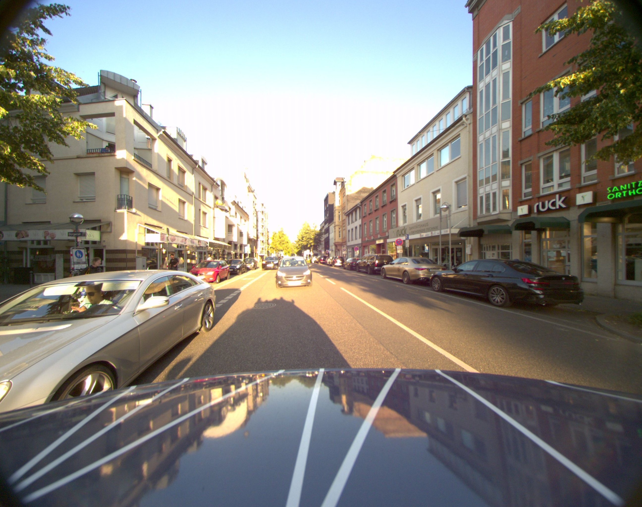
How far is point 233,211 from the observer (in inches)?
1444

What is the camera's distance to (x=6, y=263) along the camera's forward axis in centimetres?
1354

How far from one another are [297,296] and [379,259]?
10.7 meters

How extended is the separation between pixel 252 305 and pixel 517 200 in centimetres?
1266

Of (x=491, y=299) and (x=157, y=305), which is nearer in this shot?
(x=157, y=305)

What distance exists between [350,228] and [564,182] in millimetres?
33188

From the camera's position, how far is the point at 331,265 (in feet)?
119

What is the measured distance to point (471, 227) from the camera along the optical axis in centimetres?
1337

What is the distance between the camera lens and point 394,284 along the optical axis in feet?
41.7

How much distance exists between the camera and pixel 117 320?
2.58 metres

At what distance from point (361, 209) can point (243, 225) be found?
22.1 metres

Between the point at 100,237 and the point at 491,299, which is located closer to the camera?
the point at 491,299

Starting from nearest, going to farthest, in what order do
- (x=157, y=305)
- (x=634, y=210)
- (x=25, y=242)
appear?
1. (x=157, y=305)
2. (x=634, y=210)
3. (x=25, y=242)

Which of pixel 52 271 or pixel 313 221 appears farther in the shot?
pixel 313 221

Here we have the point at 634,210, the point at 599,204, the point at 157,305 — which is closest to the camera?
the point at 157,305

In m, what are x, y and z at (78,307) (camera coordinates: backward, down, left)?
(-3.46, 0.78, 3.73)

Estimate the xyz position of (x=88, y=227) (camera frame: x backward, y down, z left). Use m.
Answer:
(-12.31, -1.57, 12.78)

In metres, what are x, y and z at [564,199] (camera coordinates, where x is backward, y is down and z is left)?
(-8.82, -2.20, -9.45)

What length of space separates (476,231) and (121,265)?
19210 mm

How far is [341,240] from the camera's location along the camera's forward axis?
4823cm

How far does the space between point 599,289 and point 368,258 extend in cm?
1322

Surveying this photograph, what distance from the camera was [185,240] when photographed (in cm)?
1696

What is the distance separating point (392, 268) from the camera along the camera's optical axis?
1370 cm
